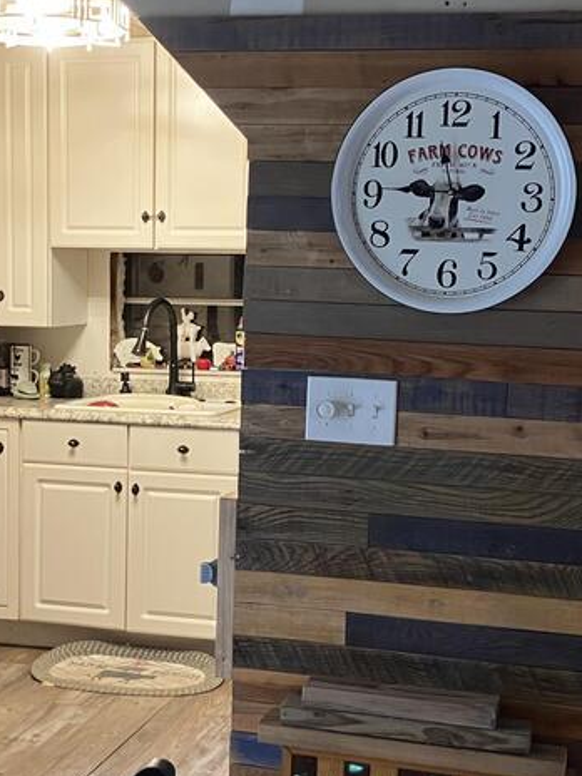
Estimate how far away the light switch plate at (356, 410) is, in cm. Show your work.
Opposite edges: (304, 411), (397, 410)
Actual size ≈ 17.1 cm
Size in the image = sqrt((397 - 304)^2 + (411 - 410)^2) = 93 px
Focal length ≈ 1390 px
Distance = focal length * actual size / size in the image = 1390 * 17.1 / 93 = 255.6 cm
